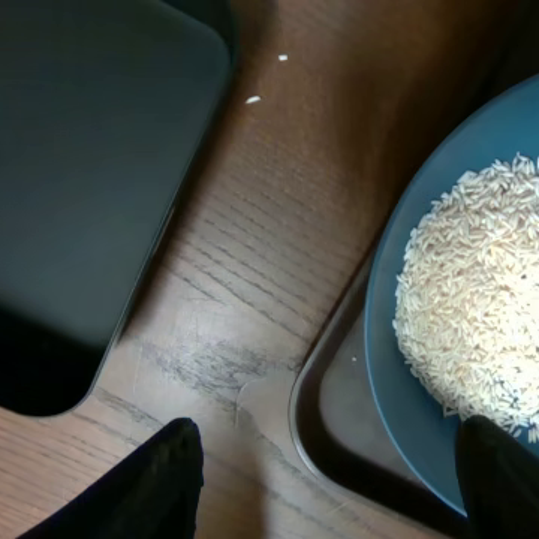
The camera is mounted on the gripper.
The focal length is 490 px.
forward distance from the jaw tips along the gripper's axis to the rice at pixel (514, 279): 5.0 inches
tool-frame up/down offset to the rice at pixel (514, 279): Down by 1.2 inches
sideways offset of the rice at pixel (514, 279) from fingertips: Right by 3.3 inches
